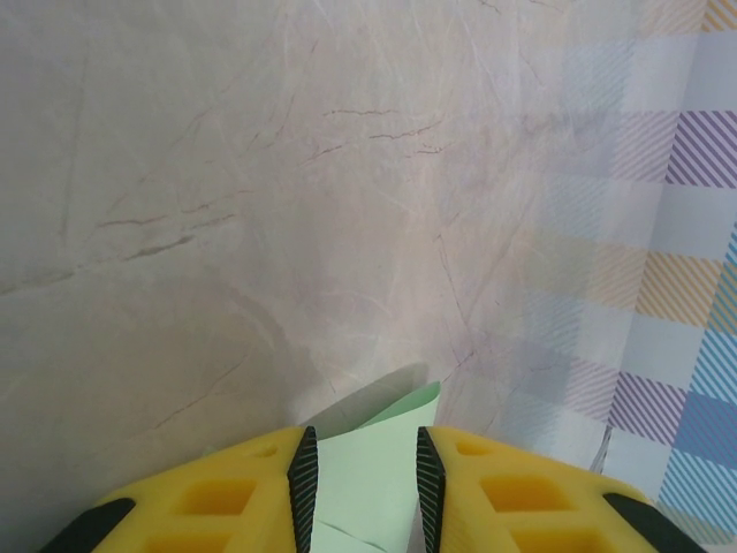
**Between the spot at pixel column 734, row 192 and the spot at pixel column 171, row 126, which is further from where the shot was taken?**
Farther: the spot at pixel column 734, row 192

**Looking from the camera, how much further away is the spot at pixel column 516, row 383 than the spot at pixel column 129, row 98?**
Something like 16.3 cm.

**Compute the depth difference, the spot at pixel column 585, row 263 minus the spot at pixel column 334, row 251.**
Around 19.0 cm, I think.

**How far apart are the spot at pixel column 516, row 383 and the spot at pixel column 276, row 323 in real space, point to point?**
I'd say 16.7 cm.

